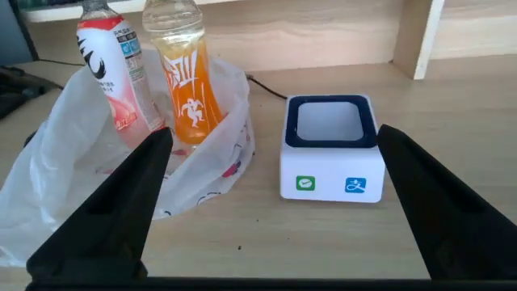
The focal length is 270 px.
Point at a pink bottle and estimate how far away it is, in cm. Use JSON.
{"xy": [113, 73], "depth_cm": 32.9}
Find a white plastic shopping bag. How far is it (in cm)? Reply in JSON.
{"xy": [73, 178], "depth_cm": 32.0}
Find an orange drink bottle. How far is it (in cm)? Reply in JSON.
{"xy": [182, 77], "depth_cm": 31.7}
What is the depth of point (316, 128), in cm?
29.5
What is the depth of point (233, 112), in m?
0.367
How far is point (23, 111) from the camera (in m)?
0.593
